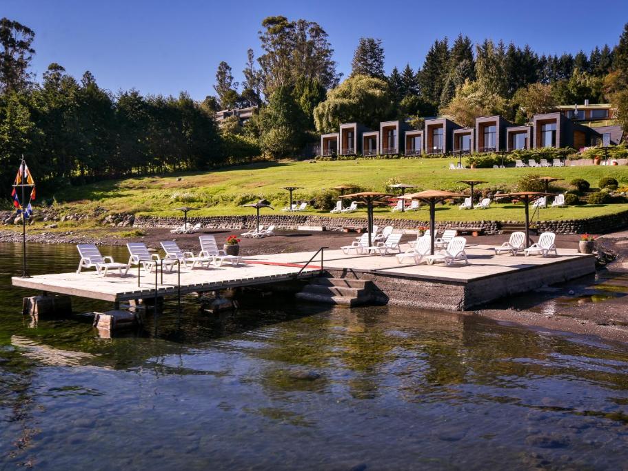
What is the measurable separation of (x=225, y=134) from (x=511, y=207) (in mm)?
54145

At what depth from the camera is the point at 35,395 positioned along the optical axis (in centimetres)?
893

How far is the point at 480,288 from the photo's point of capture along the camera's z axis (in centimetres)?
1487

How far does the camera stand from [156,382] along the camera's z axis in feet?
31.4

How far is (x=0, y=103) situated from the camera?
2468 inches

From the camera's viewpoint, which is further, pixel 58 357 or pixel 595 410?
pixel 58 357

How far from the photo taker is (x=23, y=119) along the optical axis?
58.2m

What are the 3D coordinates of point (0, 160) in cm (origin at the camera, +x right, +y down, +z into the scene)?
(-3000, -719, 5496)

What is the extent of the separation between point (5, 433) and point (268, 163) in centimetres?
6822

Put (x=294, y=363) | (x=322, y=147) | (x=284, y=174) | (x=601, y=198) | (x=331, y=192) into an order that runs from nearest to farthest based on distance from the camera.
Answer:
1. (x=294, y=363)
2. (x=601, y=198)
3. (x=331, y=192)
4. (x=284, y=174)
5. (x=322, y=147)

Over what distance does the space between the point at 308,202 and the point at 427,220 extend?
451 inches

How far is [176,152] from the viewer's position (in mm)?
74540

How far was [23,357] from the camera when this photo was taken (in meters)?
11.0

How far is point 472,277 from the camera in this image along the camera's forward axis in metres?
14.8

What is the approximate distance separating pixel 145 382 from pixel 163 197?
150ft

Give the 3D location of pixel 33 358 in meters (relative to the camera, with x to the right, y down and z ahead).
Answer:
(-5.34, 2.34, 10.94)

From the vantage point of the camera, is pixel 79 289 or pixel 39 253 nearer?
pixel 79 289

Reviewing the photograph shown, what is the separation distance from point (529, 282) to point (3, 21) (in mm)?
78784

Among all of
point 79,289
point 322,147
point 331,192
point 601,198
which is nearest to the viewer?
point 79,289

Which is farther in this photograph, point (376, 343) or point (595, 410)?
point (376, 343)

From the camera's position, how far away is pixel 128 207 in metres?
49.7

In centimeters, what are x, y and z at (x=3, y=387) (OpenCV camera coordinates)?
(-504, 246, 931)

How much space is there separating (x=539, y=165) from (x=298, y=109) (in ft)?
131
